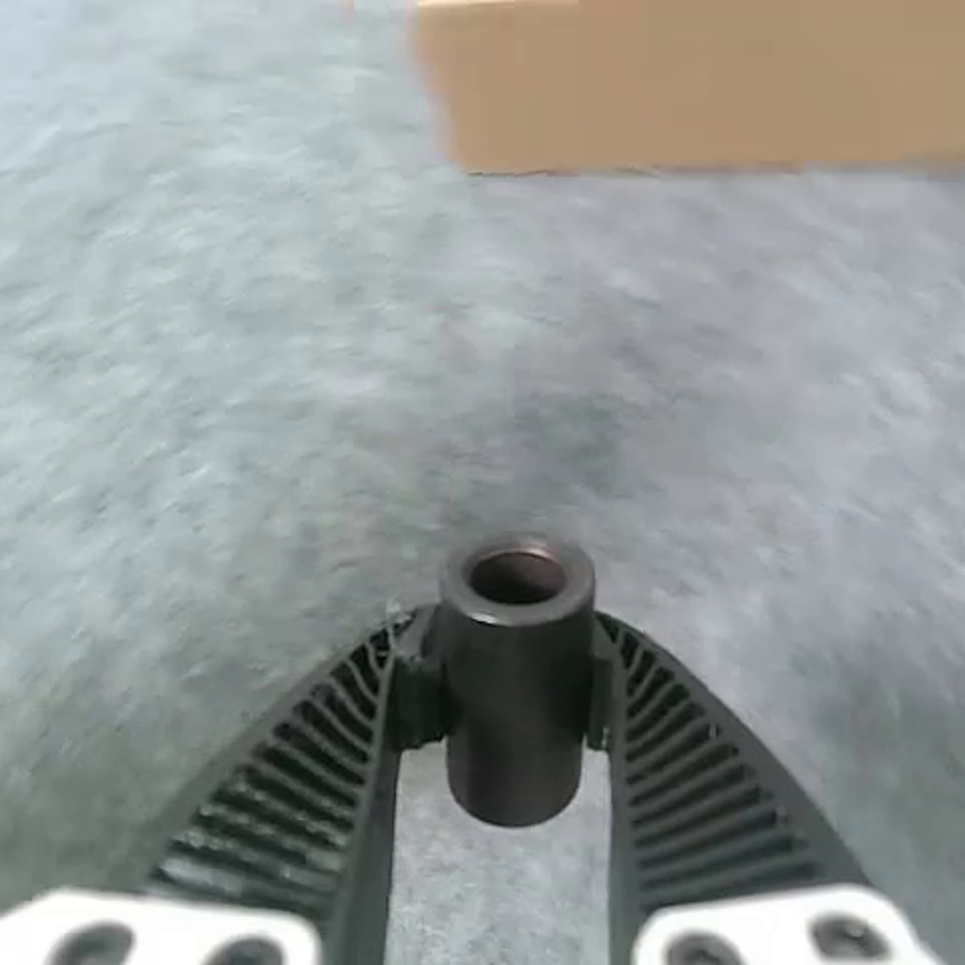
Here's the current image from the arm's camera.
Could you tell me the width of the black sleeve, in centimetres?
2.0 centimeters.

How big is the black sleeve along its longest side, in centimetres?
4.1 centimeters.

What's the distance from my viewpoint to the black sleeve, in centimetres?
11.4 centimeters.

